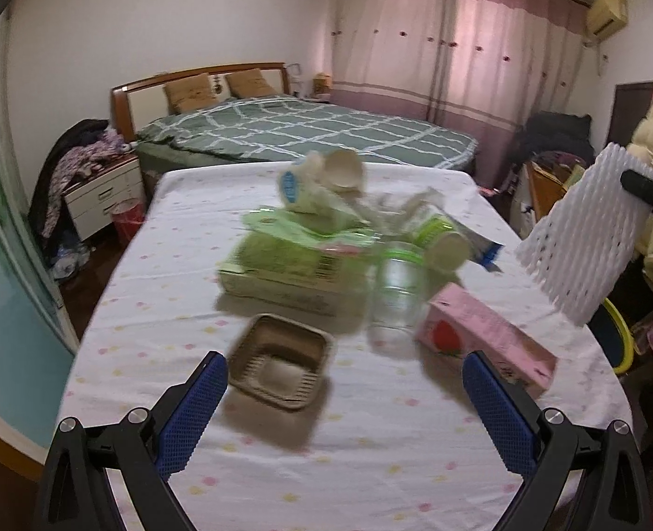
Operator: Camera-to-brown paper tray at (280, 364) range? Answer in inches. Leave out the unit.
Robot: 9
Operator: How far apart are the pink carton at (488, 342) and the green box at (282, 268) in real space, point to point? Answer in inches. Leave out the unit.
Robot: 7
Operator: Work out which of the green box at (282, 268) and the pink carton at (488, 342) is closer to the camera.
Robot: pink carton
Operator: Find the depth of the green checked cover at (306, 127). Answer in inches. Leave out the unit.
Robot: 66
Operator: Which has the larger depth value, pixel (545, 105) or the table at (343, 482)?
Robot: pixel (545, 105)
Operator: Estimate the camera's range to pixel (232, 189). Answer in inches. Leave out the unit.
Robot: 18
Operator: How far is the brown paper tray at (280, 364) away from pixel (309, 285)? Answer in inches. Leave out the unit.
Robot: 3
